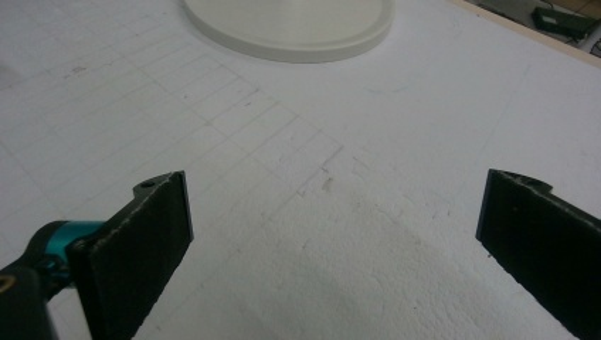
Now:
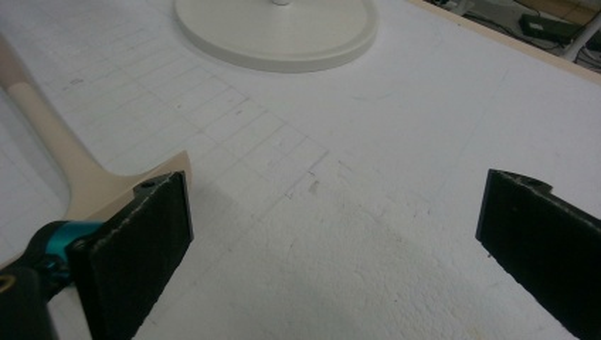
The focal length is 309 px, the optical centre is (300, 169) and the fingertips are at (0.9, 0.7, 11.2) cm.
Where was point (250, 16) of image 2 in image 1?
[259, 3]
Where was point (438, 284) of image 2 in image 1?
[460, 291]
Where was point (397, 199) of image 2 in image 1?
[415, 198]
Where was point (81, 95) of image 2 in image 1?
[83, 84]
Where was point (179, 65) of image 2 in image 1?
[185, 54]
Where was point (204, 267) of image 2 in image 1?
[212, 268]
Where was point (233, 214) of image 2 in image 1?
[242, 212]
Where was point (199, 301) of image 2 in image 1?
[206, 304]
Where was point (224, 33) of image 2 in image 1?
[233, 20]
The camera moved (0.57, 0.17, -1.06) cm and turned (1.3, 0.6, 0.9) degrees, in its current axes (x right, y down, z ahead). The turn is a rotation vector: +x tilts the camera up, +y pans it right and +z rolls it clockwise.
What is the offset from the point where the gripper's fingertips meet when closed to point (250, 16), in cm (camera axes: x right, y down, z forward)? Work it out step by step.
Same point in image 1: (259, 3)
Lens distortion: small
With the camera's turn undone = (259, 3) rotated by (-1.3, -0.6, -0.9) degrees = (254, 12)
Disparity in x = 254 - 250 = 4 px, too small to triangulate
Estimated depth: about 28.9 cm
Right of the camera: about -4.7 cm
Down from the camera: about -14.5 cm
Offset = (right, down, depth) - fingertips = (-4.7, -14.5, 28.9) - (0.9, 0.7, 11.2) = (-5.6, -15.2, 17.7) cm
If I closed now, would that point be between the fingertips? no
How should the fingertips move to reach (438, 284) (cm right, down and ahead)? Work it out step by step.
Same point in image 1: (460, 291)
Lens distortion: small
With the camera's turn undone = (460, 291) rotated by (-1.3, -0.6, -0.9) degrees = (459, 296)
Disparity in x = 459 - 438 = 21 px
Pixels from centre = 459 - 300 = 159 px
Depth = (focal length * move right - pixels from centre * move ahead) / disparity = (309 * 0.57 - 159 * (-1.06)) / 21 = (176.13 - (-168.54)) / 21 = 344.67 / 21 = 16.4 cm
Right of the camera = (x - centre x) * depth / focal length = (438 - 300) * 16.4 / 309 = 7.3 cm
Down from the camera = (y - centre y) * depth / focal length = (284 - 169) * 16.4 / 309 = 6.1 cm
Offset = (right, down, depth) - fingertips = (7.3, 6.1, 16.4) - (0.9, 0.7, 11.2) = (6.4, 5.4, 5.2) cm
If I closed now, would that point be between the fingertips? no
